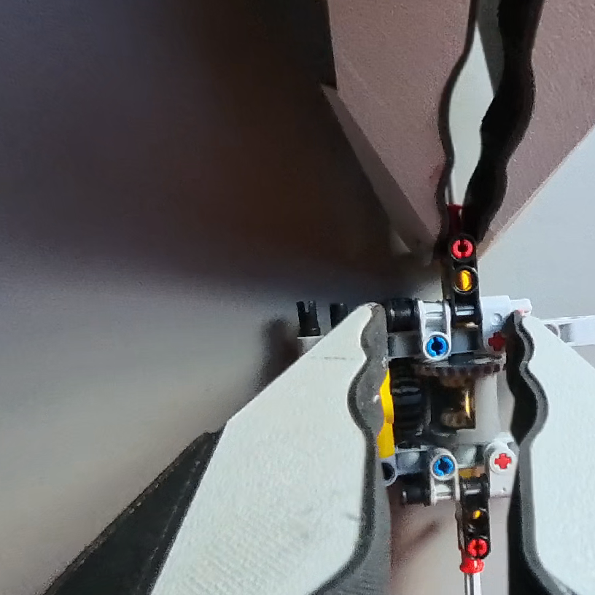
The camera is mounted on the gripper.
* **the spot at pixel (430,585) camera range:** 177 mm
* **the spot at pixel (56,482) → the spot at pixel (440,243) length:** 119 mm
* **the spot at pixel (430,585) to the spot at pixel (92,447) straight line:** 108 mm
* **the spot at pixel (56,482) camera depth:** 172 mm
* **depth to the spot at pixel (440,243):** 149 mm
